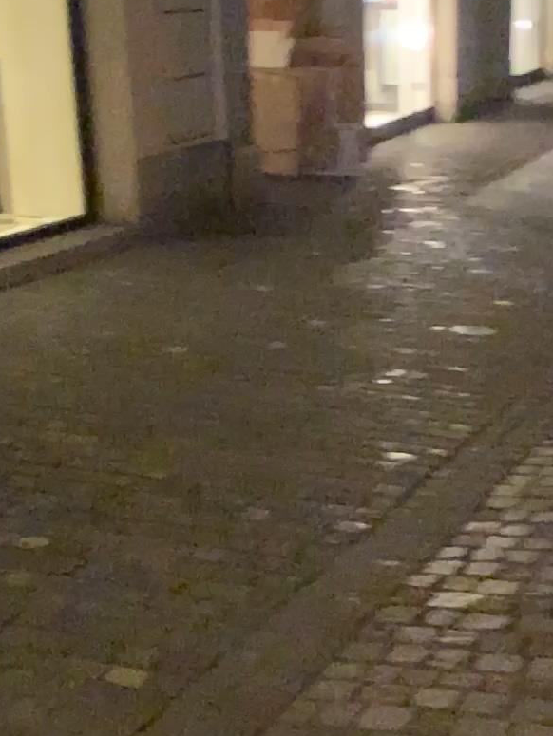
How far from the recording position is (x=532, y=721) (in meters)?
2.98

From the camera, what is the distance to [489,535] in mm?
4040

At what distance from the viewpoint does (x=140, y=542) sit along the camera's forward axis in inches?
162

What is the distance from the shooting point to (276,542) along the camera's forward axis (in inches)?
161

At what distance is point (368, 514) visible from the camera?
427 centimetres

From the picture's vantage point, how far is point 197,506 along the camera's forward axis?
4.38 metres
